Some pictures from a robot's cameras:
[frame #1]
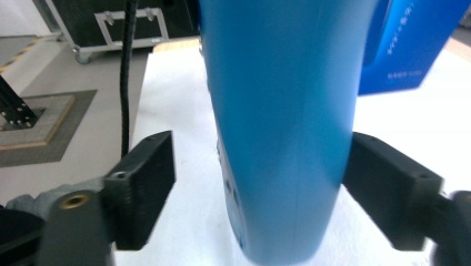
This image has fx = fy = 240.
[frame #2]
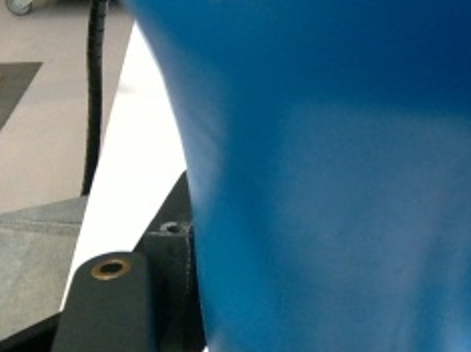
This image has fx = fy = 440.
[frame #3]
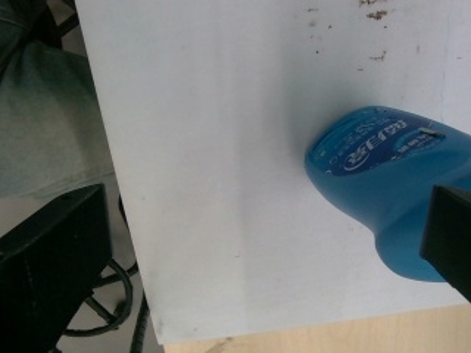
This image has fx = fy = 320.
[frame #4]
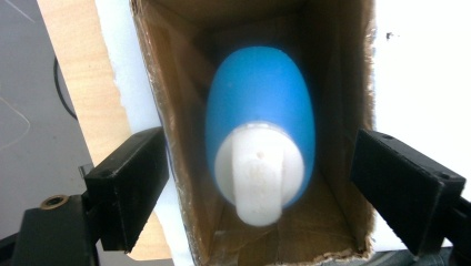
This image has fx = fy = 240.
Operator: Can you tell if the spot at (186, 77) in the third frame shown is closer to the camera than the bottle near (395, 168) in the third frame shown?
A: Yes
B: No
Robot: B
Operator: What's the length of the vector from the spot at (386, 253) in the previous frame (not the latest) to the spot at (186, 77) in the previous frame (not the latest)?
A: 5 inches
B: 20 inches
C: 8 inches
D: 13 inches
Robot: C
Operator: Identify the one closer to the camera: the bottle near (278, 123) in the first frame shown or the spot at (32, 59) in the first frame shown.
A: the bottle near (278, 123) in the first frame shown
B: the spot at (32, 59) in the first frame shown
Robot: A
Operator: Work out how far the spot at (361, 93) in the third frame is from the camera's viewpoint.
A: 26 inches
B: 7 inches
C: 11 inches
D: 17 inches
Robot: C
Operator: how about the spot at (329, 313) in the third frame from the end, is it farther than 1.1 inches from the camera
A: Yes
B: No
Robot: A
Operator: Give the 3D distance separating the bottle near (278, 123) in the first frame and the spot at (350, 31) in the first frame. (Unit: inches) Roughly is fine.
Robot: 1 inch
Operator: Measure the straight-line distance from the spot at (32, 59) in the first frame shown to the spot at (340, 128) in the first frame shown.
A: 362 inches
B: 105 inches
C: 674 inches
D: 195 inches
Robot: B
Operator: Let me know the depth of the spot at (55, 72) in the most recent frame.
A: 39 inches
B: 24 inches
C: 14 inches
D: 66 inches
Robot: A
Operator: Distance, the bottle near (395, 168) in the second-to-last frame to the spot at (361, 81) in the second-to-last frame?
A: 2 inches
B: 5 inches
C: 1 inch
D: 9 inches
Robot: B
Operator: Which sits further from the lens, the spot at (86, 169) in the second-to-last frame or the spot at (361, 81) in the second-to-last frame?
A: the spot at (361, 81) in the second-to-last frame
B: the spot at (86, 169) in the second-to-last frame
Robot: B
